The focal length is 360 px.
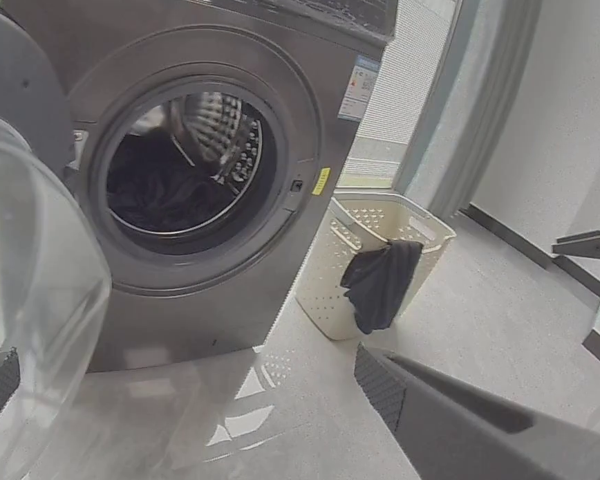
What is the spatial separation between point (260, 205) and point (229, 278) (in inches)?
6.15

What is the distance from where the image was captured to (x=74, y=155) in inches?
13.24

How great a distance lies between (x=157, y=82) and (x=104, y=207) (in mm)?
193

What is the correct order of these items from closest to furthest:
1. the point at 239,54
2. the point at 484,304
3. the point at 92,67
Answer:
the point at 92,67, the point at 239,54, the point at 484,304

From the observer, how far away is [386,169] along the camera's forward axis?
7.434 ft

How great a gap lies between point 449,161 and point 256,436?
1.813m

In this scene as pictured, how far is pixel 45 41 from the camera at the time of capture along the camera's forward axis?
27.6cm

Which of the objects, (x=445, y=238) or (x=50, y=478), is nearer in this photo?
(x=50, y=478)

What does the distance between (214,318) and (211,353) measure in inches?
5.15

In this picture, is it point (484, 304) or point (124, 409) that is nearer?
point (124, 409)

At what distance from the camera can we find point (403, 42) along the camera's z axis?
5.651 ft

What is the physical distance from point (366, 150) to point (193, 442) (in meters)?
1.735

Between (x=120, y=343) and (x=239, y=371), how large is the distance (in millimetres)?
309

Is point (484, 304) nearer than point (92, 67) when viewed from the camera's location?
No

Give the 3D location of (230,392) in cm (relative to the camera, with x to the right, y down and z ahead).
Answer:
(-13.8, 34.2, 77.7)

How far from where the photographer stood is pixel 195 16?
0.361m

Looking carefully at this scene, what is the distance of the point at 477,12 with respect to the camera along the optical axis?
1.721 meters

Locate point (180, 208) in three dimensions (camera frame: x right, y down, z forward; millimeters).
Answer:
(-219, -56, 637)

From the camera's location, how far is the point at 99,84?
13.57 inches

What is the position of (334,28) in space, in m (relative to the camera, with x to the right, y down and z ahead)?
(0.066, -0.306, 0.486)

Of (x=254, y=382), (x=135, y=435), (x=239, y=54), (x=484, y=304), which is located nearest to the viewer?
(x=239, y=54)

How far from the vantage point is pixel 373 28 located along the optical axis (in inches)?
20.51

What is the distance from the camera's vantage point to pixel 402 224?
1241mm
